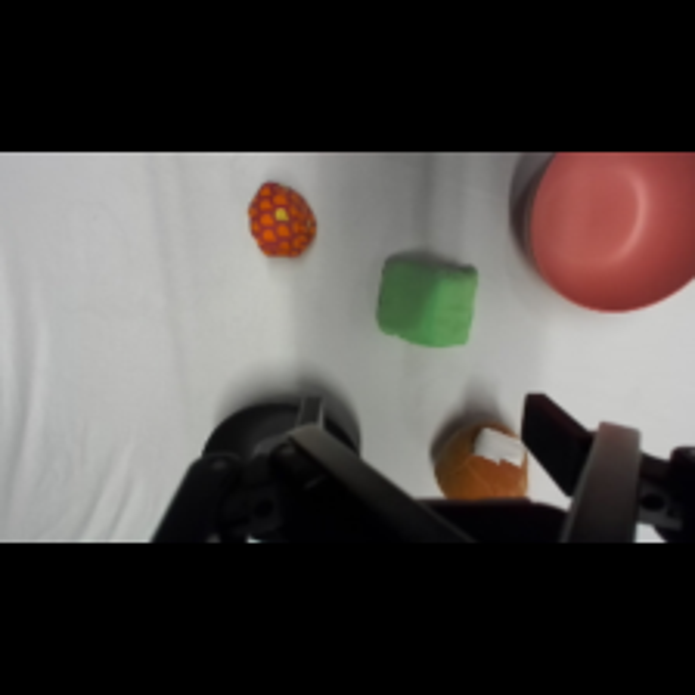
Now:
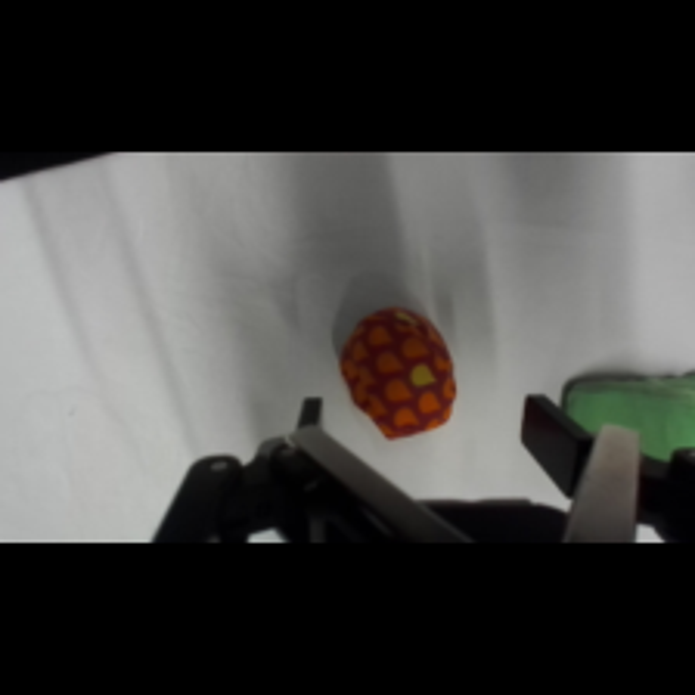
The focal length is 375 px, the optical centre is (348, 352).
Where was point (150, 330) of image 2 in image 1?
[148, 176]
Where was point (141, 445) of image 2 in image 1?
[132, 246]
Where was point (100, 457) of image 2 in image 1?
[107, 249]
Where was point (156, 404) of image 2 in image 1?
[145, 223]
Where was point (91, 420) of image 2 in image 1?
[106, 225]
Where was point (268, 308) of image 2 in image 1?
[217, 176]
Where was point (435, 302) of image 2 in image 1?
[314, 192]
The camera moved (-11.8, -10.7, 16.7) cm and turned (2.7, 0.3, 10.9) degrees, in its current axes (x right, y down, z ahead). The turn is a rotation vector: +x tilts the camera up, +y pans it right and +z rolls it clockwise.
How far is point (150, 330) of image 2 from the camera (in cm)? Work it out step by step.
Match in image 1: (148, 176)
Lens distortion: small
Without the rotation = (148, 176) rotated by (-2.7, -0.3, -10.9) degrees = (122, 237)
Shift in y = 237 - 330 = -93 px
Pixels from centre = 237 - 352 = -115 px
Depth = (focal length * move down - pixels from centre * move ahead) / shift = (375 * (-10.7) - (-115) * 16.7) / (-93) = (-4012.5 - (-1920.5)) / (-93) = -2092 / (-93) = 22.5 cm
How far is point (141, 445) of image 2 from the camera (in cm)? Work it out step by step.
Match in image 1: (132, 246)
Lens distortion: small
Without the rotation = (132, 246) rotated by (-2.7, -0.3, -10.9) degrees = (117, 307)
Shift in y = 307 - 445 = -138 px
Pixels from centre = 307 - 352 = -45 px
Depth = (focal length * move down - pixels from centre * move ahead) / shift = (375 * (-10.7) - (-45) * 16.7) / (-138) = (-4012.5 - (-751.5)) / (-138) = -3261 / (-138) = 23.6 cm
